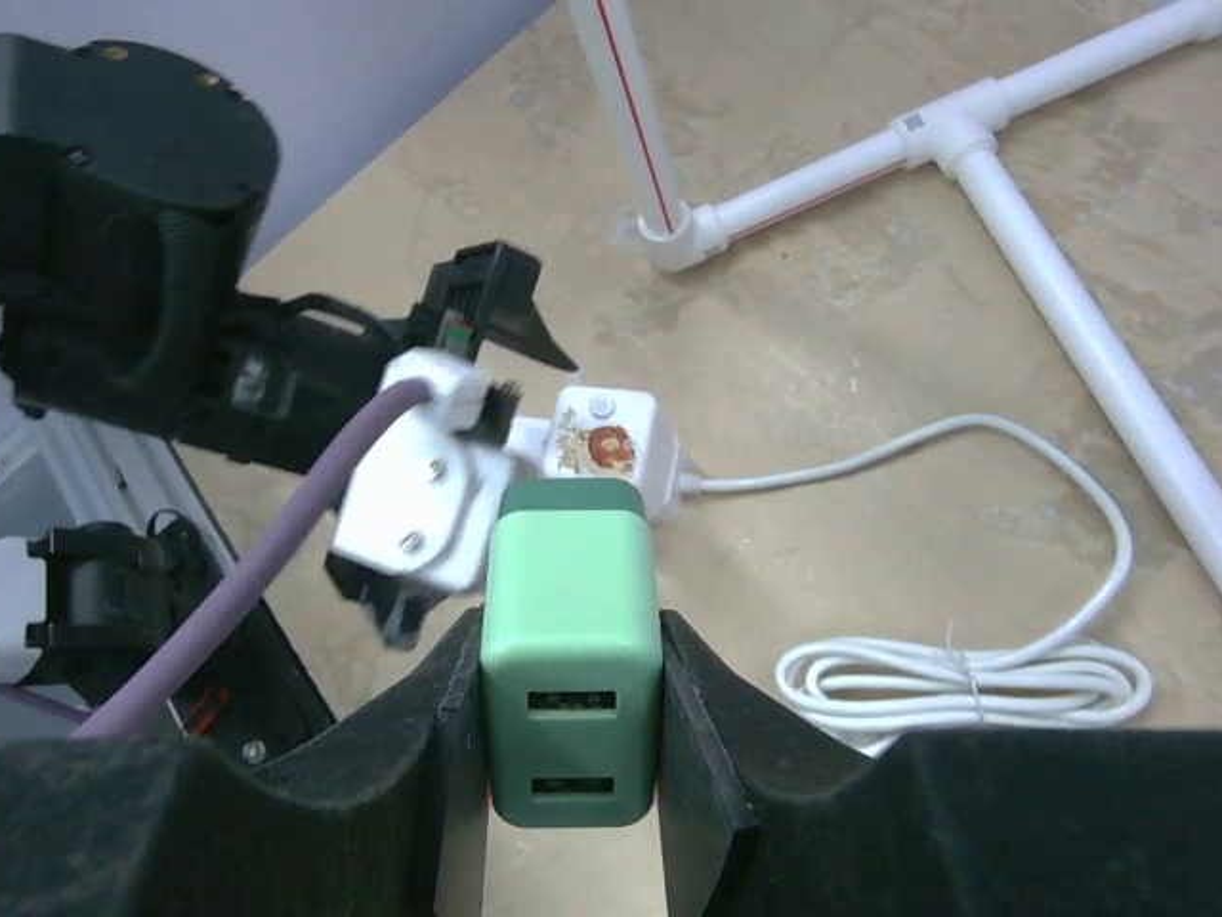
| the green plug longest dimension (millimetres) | 54 |
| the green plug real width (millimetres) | 24 |
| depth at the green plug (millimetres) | 116 |
